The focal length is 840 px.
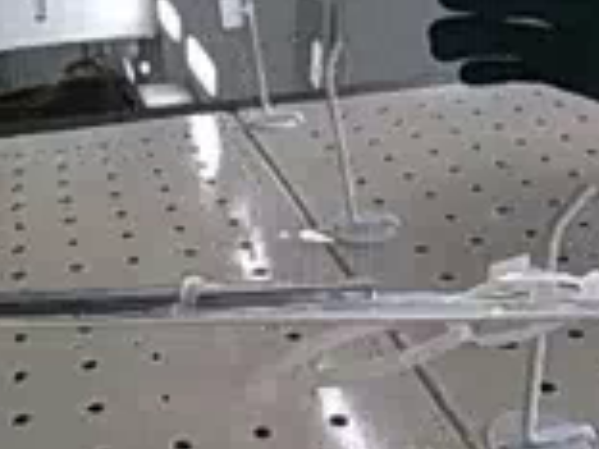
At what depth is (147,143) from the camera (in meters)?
0.55

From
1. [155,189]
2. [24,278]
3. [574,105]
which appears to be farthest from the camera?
[574,105]

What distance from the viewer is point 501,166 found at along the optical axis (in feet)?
1.70

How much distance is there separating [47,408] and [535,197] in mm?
289

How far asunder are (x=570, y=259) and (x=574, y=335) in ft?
0.21

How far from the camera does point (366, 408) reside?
313 millimetres

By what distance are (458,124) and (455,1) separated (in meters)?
0.17

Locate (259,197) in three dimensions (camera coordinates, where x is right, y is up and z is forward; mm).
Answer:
(-25, 15, 479)

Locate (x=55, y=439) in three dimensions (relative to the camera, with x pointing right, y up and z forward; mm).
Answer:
(-89, -78, 290)

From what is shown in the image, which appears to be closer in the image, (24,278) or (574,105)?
(24,278)

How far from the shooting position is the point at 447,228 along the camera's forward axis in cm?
44.5

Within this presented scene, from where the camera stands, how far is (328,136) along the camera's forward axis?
0.57 m

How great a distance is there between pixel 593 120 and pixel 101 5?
12.353 ft

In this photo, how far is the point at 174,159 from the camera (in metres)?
0.53

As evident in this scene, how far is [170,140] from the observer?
558 mm

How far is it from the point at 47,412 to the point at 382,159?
28.7 centimetres

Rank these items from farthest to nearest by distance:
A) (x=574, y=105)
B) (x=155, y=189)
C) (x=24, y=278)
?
(x=574, y=105) → (x=155, y=189) → (x=24, y=278)

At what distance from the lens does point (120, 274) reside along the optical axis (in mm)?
400

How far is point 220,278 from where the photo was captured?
1.300ft

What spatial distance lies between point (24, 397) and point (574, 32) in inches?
11.50

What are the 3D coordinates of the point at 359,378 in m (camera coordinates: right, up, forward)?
(0.022, -0.060, 0.329)

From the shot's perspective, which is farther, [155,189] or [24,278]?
[155,189]
